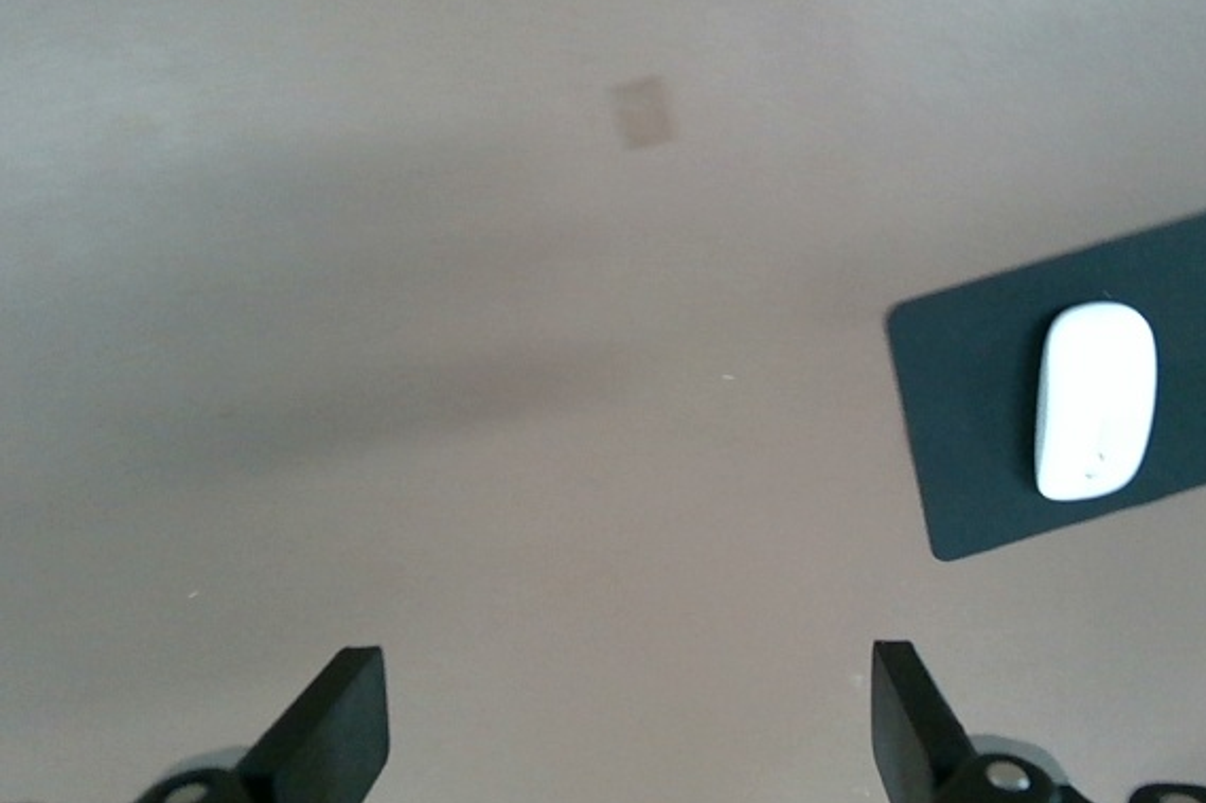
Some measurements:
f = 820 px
1. Width of the mouse greater than 1 inch? True or false?
true
2. From this vantage point, how far off is the mouse?
approx. 16.7 inches
